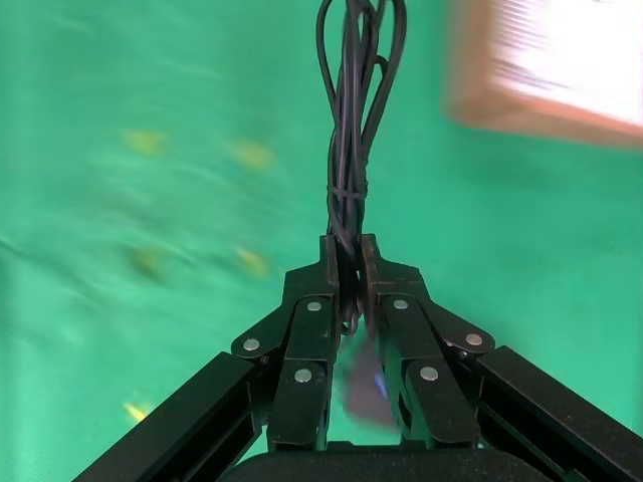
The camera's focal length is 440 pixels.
**depth of the spot at (618, 456)
Answer in a sentence.**
The spot at (618, 456) has a depth from the camera of 7.2 cm.

**So how far away from us is the spot at (637, 26) in this picture? Answer in a sentence.**
Relative to the camera, the spot at (637, 26) sits at a depth of 30.9 cm.

**What depth does the camera see the spot at (77, 290) at? Answer in a sentence.**
The spot at (77, 290) has a depth from the camera of 22.2 cm.

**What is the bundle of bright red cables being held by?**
The cables are black rather than red, and they are held between the jaws of a black gripper.

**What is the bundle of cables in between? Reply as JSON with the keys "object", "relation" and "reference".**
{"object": "bundle of cables", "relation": "between", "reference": "gripper jaws"}

**which of the box at pixel (596, 110) and the spot at (37, 48) does the camera see from farther away
Answer in a sentence.**
Comparing the spot at (37, 48) and the box at pixel (596, 110), the more distant object is the box at pixel (596, 110).

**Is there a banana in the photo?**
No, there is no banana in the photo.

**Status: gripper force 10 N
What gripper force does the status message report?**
The status message reports a gripper force of 10 N.

